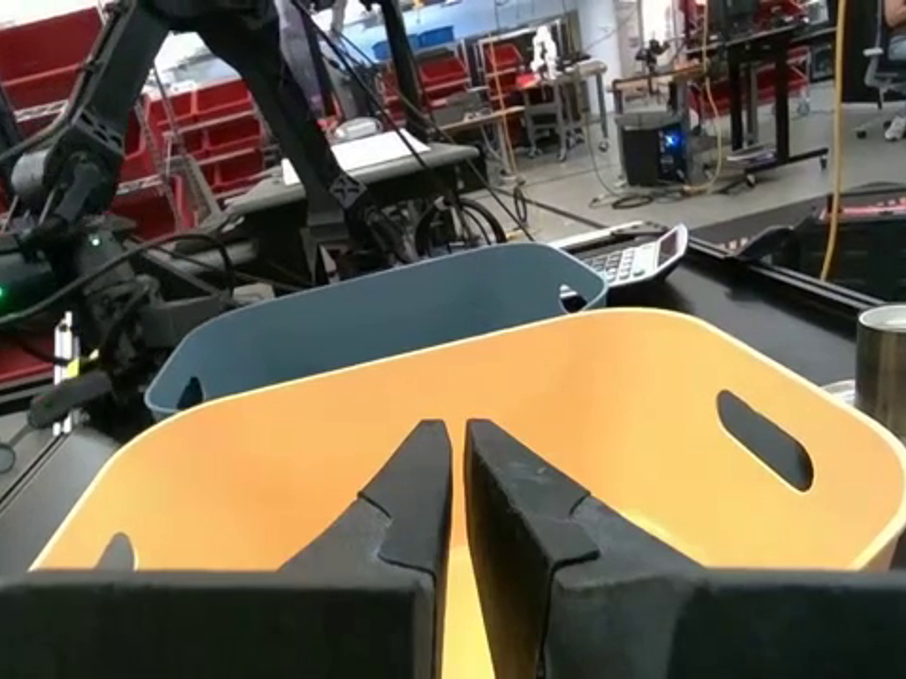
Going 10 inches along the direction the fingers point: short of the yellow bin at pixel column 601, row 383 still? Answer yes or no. No
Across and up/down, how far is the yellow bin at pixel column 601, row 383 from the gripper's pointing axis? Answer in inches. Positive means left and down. -3.8, 2.9
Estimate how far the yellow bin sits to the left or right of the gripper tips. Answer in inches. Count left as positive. -3.8
